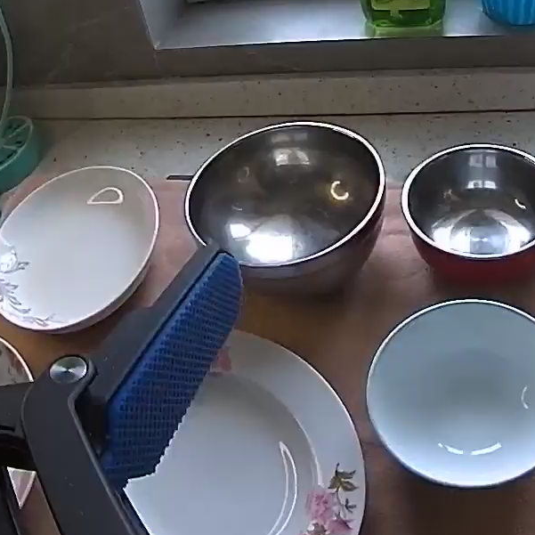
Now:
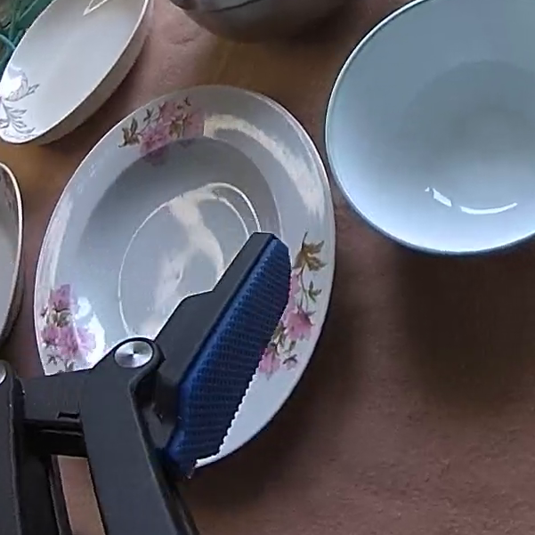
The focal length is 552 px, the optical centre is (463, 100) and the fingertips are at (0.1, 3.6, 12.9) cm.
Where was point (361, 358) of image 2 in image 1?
out of view
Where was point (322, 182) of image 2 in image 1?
[349, 423]
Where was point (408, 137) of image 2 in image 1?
[417, 400]
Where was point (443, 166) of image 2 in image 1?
[444, 420]
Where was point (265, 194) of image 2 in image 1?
[295, 430]
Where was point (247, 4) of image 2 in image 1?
[276, 277]
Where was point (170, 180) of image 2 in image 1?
[197, 403]
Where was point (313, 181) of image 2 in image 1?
[341, 422]
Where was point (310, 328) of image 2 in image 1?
[349, 532]
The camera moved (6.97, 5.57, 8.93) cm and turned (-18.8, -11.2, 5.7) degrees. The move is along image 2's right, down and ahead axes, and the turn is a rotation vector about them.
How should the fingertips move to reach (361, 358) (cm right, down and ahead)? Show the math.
In image 1: out of view, so can't triangulate
Depth ≈ 21.3 cm
Right of the camera ≈ -4.4 cm
Down from the camera ≈ 10.9 cm
From the fingertips = (right, down, depth) - fingertips = (-4.4, 10.9, 21.3) - (0.1, 3.6, 12.9) = (-4.5, 7.3, 8.4) cm
Would the fingertips close on that exact spot? no
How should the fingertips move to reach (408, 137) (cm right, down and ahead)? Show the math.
In image 1: (417, 400)
Lens distortion: large, but it mostly cancels out here
With the camera's turn undone = (417, 400) rotated by (18.8, 11.2, -5.7) degrees = (544, 193)
Shift in x = 544 - 408 = 136 px
Pixels from centre = 544 - 463 = 81 px
Depth = (focal length * move right - pixels from centre * move ahead) / shift = (552 * 6.97 - 81 * 8.93) / 136 = (3847.44 - 723.33) / 136 = 3124.11 / 136 = 23.0 cm
Right of the camera = (x - centre x) * depth / focal length = (408 - 463) * 23.0 / 552 = -2.3 cm
Down from the camera = (y - centre y) * depth / focal length = (137 - 100) * 23.0 / 552 = 1.5 cm
From the fingertips = (right, down, depth) - fingertips = (-2.3, 1.5, 23.0) - (0.1, 3.6, 12.9) = (-2.4, -2.1, 10.1) cm
Would the fingertips close on that exact spot? no
